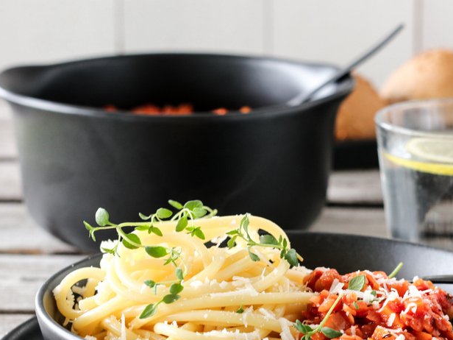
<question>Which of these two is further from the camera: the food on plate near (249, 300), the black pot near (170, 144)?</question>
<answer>black pot</answer>
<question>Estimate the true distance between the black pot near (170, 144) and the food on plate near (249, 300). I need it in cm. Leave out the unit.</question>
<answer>19.5</answer>
